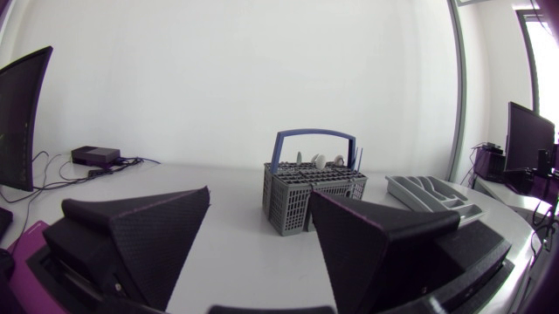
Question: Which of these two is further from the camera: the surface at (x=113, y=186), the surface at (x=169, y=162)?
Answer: For the surface at (x=113, y=186) versus the surface at (x=169, y=162), the deeper object is the surface at (x=169, y=162).

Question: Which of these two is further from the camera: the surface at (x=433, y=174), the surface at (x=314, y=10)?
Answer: For the surface at (x=433, y=174) versus the surface at (x=314, y=10), the deeper object is the surface at (x=433, y=174).

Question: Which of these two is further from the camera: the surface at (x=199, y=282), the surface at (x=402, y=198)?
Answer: For the surface at (x=199, y=282) versus the surface at (x=402, y=198), the deeper object is the surface at (x=402, y=198).

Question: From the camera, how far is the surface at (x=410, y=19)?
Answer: The depth of the surface at (x=410, y=19) is 79.4 centimeters.

